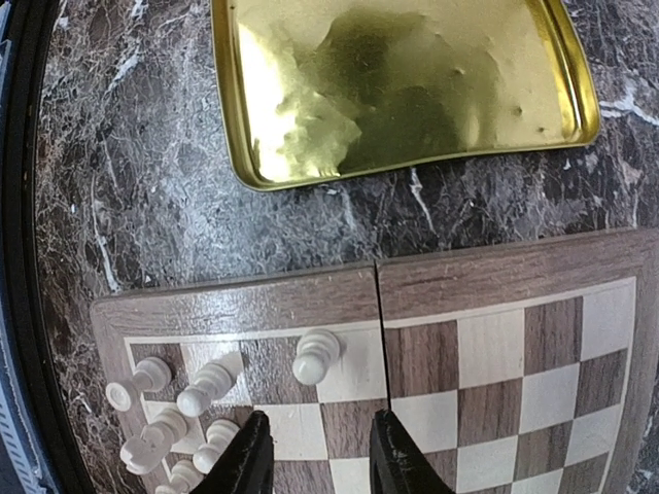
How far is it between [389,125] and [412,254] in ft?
0.19

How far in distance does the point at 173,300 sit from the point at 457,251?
0.12 meters

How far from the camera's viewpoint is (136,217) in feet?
0.56

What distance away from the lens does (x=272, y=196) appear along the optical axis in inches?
6.32

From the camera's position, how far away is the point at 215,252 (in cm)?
16.6

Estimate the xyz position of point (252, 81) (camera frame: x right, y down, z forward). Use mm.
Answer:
(-32, -80, 155)

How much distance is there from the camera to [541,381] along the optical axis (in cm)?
12.5

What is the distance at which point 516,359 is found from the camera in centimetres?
12.6

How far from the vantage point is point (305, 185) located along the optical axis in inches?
6.14

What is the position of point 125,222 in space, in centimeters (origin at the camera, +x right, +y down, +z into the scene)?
(-10.6, -1.4, 17.3)

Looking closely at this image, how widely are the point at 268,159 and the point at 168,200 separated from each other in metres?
0.06

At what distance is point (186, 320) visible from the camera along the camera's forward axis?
14.4cm

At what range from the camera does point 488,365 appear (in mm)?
127

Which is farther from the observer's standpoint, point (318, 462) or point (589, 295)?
point (318, 462)

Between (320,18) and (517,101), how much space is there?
0.10 meters

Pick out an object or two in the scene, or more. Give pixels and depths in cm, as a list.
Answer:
- lone pawn (314, 355): 11.6 cm

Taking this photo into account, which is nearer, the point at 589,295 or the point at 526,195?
the point at 589,295

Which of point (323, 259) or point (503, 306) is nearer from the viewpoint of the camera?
point (503, 306)
